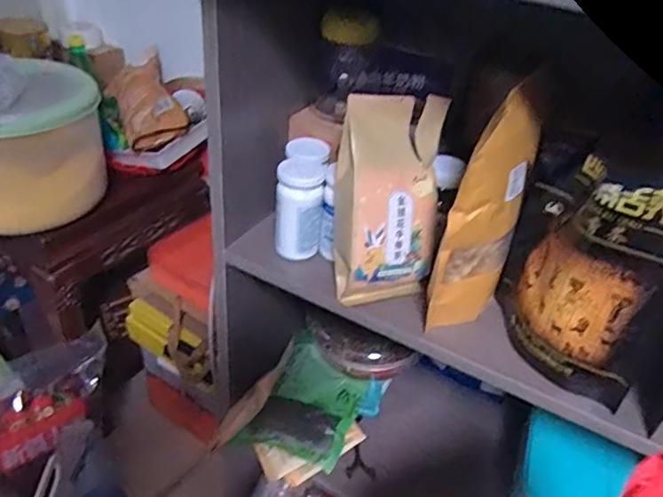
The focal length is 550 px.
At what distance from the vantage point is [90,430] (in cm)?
99.9

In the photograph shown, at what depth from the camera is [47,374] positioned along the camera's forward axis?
3.327ft

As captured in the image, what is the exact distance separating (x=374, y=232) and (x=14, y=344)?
1.064m

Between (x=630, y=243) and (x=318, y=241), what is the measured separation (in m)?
0.314

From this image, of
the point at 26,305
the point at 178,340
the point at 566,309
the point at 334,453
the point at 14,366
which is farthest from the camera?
the point at 26,305

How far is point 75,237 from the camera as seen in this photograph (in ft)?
3.294

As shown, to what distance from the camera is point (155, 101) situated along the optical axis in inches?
41.71

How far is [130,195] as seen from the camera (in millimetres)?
1046

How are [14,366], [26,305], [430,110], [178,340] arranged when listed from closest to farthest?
[430,110] → [14,366] → [178,340] → [26,305]

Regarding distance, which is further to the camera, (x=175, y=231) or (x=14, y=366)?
(x=175, y=231)

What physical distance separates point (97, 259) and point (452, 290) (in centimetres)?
76.7

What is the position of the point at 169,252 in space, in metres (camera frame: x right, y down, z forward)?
(-0.332, 0.008, 1.131)

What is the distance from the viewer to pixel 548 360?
1.659 ft

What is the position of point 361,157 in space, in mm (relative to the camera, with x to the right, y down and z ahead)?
(28, -86, 519)

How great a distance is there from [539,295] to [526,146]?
134mm

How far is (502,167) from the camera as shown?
465 millimetres

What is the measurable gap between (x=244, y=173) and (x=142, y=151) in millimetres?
432

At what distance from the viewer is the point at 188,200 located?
1.123 metres

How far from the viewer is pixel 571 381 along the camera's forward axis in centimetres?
49.6

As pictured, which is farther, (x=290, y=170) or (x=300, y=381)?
(x=300, y=381)

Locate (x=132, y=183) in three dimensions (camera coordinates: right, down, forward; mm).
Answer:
(-377, -124, 1045)

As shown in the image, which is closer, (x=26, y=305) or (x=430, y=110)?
(x=430, y=110)

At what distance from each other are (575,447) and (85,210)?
850 mm
